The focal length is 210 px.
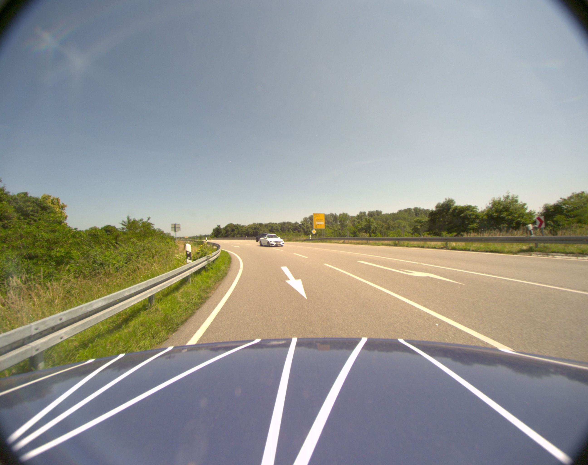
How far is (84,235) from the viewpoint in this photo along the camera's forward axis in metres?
7.79

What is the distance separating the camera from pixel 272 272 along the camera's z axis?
8719 mm

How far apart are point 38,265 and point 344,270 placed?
33.9ft

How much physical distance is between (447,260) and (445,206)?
88.8ft

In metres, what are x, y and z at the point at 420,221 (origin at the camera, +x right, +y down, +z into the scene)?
(20.28, -2.17, 33.40)

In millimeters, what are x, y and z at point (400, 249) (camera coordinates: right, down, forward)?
(7942, 1070, 15492)

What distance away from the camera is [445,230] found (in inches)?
1324

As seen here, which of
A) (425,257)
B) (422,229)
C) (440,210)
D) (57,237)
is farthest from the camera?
(422,229)

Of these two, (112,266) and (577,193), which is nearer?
(112,266)

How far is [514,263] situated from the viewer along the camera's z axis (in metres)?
8.12

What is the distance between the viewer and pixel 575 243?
801cm

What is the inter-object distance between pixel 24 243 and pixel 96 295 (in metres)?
3.77

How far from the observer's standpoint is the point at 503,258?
9417mm

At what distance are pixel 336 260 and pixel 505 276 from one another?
6.43 meters

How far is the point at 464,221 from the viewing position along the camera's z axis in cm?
2742

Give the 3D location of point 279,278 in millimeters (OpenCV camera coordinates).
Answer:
(-568, 1596, 7661)

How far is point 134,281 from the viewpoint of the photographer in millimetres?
6818

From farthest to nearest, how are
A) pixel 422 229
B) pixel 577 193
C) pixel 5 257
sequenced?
pixel 422 229
pixel 577 193
pixel 5 257

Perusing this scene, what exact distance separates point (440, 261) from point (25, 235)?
52.3 ft

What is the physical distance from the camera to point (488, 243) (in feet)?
35.5

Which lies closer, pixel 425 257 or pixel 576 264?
pixel 576 264

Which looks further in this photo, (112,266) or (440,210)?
(440,210)

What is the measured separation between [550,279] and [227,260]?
1337 centimetres
